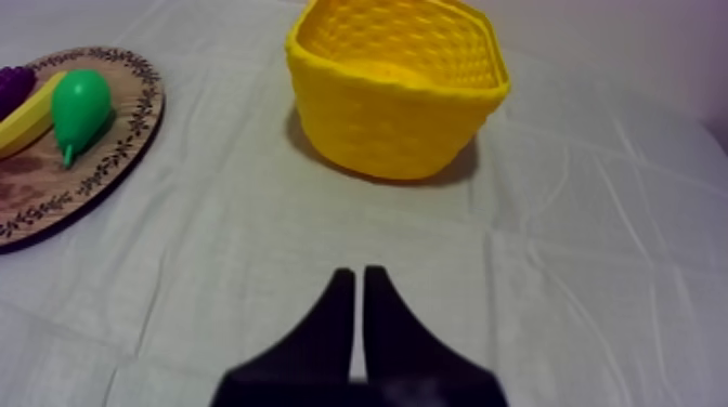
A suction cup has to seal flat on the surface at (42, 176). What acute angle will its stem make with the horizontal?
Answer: 86°
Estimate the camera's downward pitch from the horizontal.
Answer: 49°
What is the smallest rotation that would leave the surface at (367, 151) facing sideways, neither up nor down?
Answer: 7°
